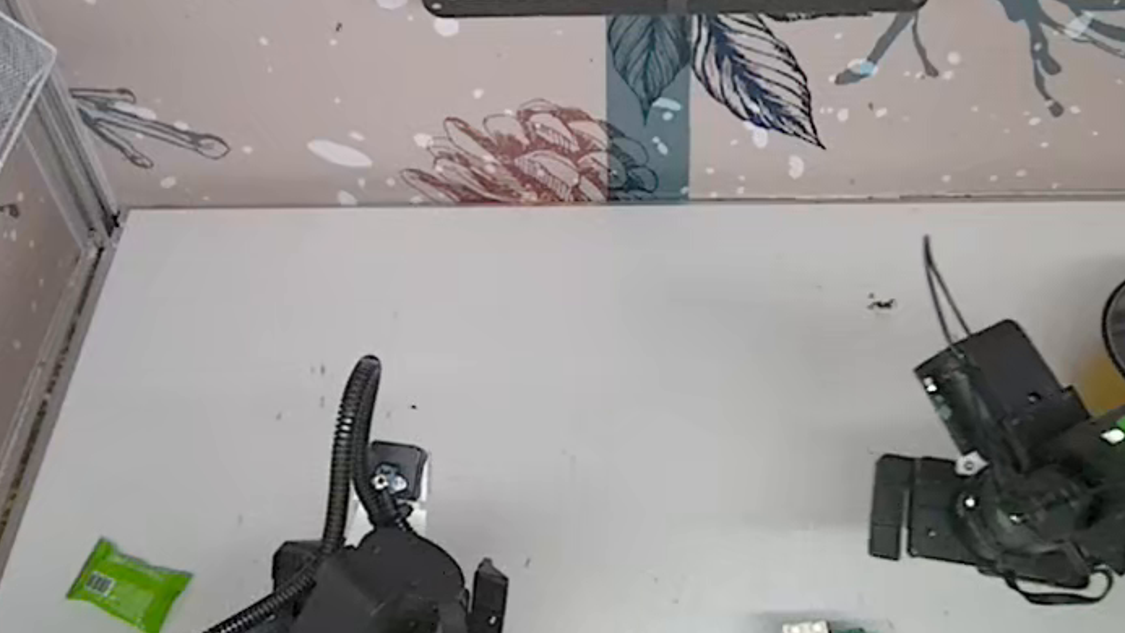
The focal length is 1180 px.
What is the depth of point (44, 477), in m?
1.036
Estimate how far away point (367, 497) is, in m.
0.644
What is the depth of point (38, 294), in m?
1.190
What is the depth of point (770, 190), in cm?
126.1
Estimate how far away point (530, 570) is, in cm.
97.2
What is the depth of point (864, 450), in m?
1.044
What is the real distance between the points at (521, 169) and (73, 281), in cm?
48.7
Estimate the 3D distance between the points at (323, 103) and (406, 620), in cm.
72.9
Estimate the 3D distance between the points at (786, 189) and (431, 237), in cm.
38.3
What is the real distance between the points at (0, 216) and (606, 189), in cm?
59.3
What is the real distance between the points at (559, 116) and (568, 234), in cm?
13.6
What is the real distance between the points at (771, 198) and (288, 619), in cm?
73.2
